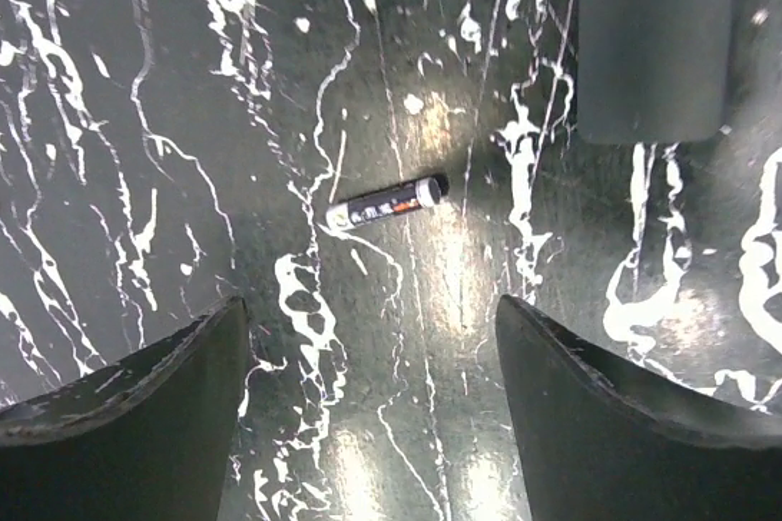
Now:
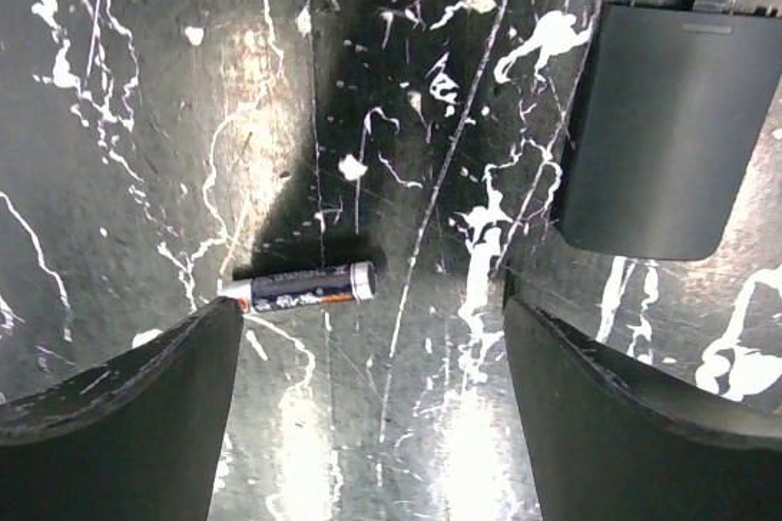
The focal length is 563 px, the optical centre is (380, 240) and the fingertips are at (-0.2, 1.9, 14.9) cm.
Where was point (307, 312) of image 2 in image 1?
[394, 229]
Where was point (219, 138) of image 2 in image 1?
[323, 95]
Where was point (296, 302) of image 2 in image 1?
[378, 213]
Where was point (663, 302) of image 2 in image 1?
[689, 192]
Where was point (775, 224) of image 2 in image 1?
[780, 102]
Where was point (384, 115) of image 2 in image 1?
[431, 59]
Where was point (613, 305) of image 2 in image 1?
[642, 199]
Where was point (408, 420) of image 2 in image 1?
[482, 325]
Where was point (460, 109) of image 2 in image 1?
[485, 45]
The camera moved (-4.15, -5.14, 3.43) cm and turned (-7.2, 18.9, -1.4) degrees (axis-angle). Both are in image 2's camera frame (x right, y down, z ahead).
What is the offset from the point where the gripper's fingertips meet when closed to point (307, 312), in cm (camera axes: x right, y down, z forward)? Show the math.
In image 1: (394, 229)
Lens distortion: small
Without the rotation = (394, 229) rotated by (7.2, -18.9, 1.4) degrees = (203, 153)
Disparity in y = 153 - 312 = -159 px
Pixels from centre = 153 - 240 = -87 px
Depth = (focal length * move down - pixels from centre * move ahead) / disparity = (563 * (-5.14) - (-87) * 3.43) / (-159) = (-2893.82 - (-298.41)) / (-159) = -2595.41 / (-159) = 16.3 cm
Right of the camera = (x - centre x) * depth / focal length = (307 - 380) * 16.3 / 563 = -2.1 cm
Down from the camera = (y - centre y) * depth / focal length = (312 - 240) * 16.3 / 563 = 2.1 cm
Offset = (right, down, depth) - fingertips = (-2.1, 2.1, 16.3) - (-0.2, 1.9, 14.9) = (-1.9, 0.2, 1.4) cm
Between the fingers? maybe
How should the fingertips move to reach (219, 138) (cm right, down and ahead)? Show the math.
In image 1: (323, 95)
Lens distortion: small
Without the rotation = (323, 95) rotated by (7.2, -18.9, 1.4) degrees = (119, -6)
Disparity in y = -6 - 138 = -144 px
Pixels from centre = -6 - 240 = -246 px
Depth = (focal length * move down - pixels from centre * move ahead) / disparity = (563 * (-5.14) - (-246) * 3.43) / (-144) = (-2893.82 - (-843.78)) / (-144) = -2050.04 / (-144) = 14.2 cm
Right of the camera = (x - centre x) * depth / focal length = (219 - 380) * 14.2 / 563 = -4.1 cm
Down from the camera = (y - centre y) * depth / focal length = (138 - 240) * 14.2 / 563 = -2.6 cm
Offset = (right, down, depth) - fingertips = (-4.1, -2.6, 14.2) - (-0.2, 1.9, 14.9) = (-3.9, -4.5, -0.7) cm
Between the fingers? no
